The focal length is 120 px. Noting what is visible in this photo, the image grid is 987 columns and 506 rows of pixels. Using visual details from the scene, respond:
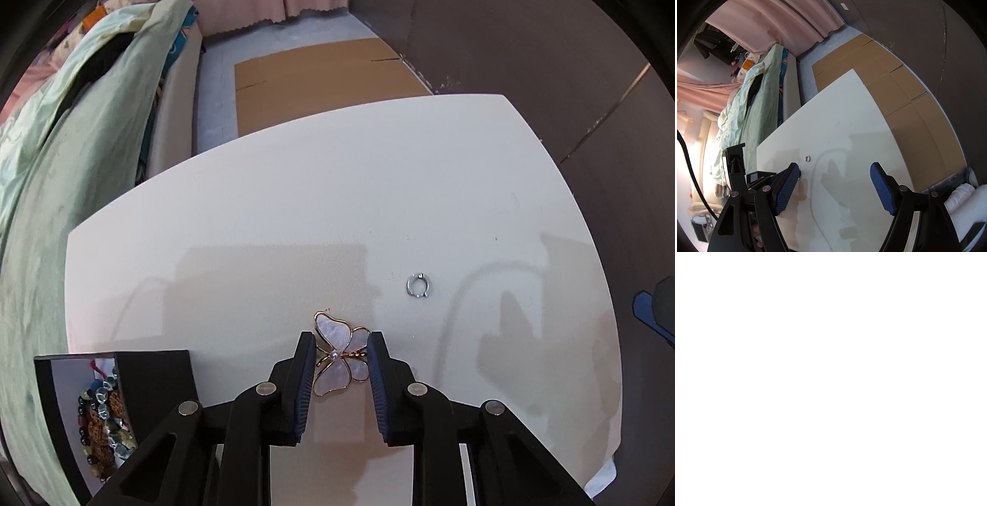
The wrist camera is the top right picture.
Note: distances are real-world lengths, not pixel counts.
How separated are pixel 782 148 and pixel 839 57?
99.6 centimetres

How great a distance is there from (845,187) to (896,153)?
9.3 cm

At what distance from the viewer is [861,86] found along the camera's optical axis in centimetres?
20.2

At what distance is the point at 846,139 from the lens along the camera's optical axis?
19.5cm

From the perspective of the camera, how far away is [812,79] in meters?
1.064

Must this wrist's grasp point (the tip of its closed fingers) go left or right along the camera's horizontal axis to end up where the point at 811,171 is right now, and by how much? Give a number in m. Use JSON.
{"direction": "left", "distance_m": 0.045}

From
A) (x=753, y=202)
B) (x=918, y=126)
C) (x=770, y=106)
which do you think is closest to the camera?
(x=753, y=202)

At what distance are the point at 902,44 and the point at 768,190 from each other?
782mm

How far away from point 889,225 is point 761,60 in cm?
164.9

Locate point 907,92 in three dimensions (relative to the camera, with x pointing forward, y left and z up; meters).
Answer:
(0.550, -0.410, 0.232)

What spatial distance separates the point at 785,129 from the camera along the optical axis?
307 millimetres

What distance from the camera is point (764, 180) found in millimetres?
206

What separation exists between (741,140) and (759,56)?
50.82 inches

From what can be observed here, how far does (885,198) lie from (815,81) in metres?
1.101

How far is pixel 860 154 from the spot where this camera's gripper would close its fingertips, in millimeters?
60

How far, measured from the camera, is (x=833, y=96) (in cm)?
23.6

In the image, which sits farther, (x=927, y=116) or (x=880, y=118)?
(x=927, y=116)

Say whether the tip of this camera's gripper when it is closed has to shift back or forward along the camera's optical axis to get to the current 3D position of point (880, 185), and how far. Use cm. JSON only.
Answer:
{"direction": "back", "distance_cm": 4.2}

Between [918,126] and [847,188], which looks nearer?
[847,188]

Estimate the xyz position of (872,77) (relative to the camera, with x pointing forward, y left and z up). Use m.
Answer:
(0.703, -0.256, 0.373)

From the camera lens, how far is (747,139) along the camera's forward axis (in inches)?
20.00

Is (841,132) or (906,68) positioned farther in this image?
(906,68)

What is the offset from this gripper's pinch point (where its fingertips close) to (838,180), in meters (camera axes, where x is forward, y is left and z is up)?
(0.056, -0.006, -0.040)

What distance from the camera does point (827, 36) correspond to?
1.218 meters

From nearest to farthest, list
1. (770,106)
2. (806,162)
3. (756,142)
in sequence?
(806,162), (756,142), (770,106)

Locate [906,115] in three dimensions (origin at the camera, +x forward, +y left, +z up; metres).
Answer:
(0.532, -0.374, 0.093)

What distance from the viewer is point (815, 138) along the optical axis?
0.776 ft
